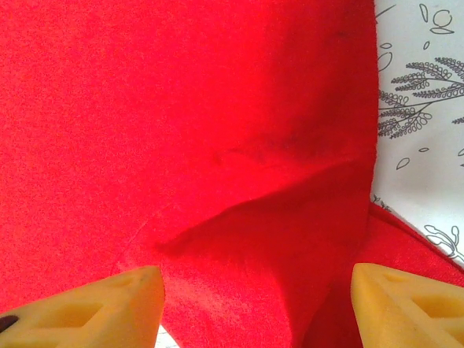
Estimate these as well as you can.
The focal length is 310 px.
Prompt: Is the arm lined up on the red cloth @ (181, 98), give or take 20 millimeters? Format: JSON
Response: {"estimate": false}

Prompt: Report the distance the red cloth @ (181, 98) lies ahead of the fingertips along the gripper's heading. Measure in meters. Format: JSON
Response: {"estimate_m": 0.107}

